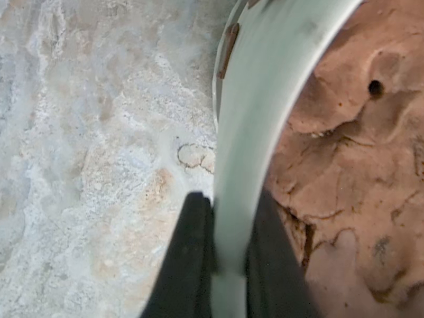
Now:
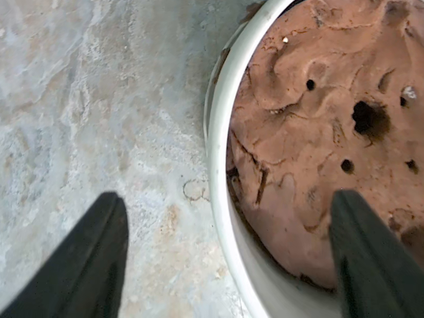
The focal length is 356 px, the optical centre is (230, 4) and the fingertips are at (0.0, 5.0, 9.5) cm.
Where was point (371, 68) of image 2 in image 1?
out of view
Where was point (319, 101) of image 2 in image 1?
[392, 117]
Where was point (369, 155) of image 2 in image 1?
out of view
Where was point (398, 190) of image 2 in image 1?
out of view
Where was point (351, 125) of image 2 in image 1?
out of view
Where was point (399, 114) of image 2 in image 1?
out of view
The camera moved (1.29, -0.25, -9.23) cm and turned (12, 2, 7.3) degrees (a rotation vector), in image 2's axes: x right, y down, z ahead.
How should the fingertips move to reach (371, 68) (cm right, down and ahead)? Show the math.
In image 1: out of view, so can't triangulate
Depth by eye ~ 21.8 cm
Right of the camera ~ 8.7 cm
Down from the camera ~ 3.7 cm
Offset = (right, down, depth) - fingertips = (8.7, 3.7, 21.8) - (0.0, 5.0, 9.5) = (8.7, -1.3, 12.3) cm
Is that point where the fingertips would close? no
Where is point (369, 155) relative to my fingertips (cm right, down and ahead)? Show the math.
In image 1: out of view, so can't triangulate
Depth by eye ~ 21.4 cm
Right of the camera ~ 8.4 cm
Down from the camera ~ 8.5 cm
Offset = (right, down, depth) - fingertips = (8.4, 8.5, 21.4) - (0.0, 5.0, 9.5) = (8.4, 3.5, 11.9) cm
Is that point where the fingertips would close? no
